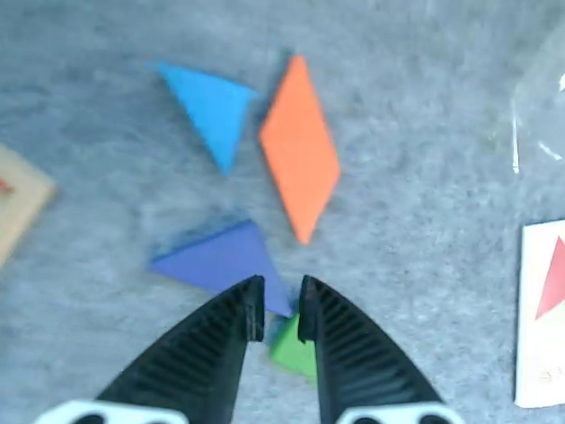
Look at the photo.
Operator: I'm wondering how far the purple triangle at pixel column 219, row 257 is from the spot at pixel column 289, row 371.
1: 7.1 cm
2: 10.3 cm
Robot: 1: 7.1 cm
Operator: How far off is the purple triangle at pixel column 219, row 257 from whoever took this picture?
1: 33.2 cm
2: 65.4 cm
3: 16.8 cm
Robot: 3: 16.8 cm
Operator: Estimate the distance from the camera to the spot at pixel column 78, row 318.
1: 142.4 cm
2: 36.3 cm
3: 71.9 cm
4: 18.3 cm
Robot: 4: 18.3 cm
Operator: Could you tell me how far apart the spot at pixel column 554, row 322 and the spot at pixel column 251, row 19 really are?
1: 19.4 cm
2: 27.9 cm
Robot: 1: 19.4 cm
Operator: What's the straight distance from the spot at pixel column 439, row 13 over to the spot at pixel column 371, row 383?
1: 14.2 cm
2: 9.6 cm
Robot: 1: 14.2 cm
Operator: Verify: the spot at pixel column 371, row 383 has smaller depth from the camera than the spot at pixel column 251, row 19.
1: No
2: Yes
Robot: 2: Yes
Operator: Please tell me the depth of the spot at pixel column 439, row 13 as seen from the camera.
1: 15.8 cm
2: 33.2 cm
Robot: 1: 15.8 cm
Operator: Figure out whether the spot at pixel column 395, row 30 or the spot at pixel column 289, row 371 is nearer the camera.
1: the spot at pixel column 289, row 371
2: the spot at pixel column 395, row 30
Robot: 2: the spot at pixel column 395, row 30
